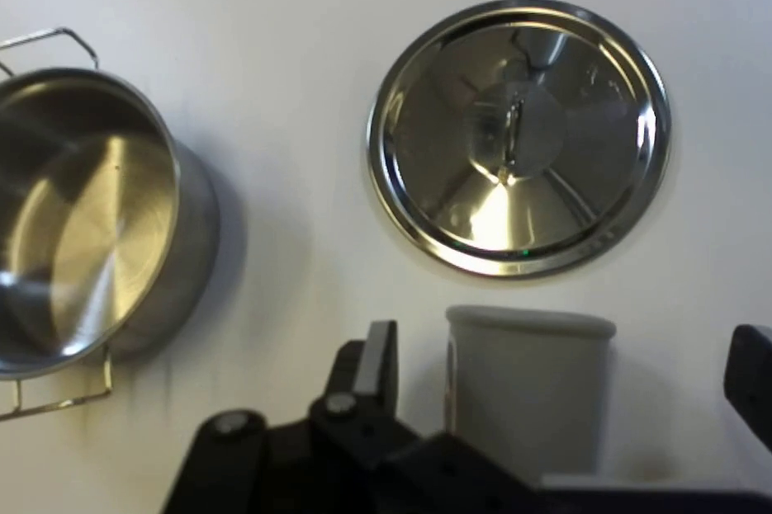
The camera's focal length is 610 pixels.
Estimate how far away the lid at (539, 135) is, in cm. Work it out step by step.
Physical size: about 10.0 cm
Endpoints: (368, 154), (669, 121)
Size in pixels = sqrt((669 - 368)^2 + (154 - 121)^2) = 303 px
Depth = focal length * physical size / size in pixels = 610 * 10.0 / 303 = 20.1 cm
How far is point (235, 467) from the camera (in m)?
0.098
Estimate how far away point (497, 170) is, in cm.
20.1
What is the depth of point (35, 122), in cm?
20.4
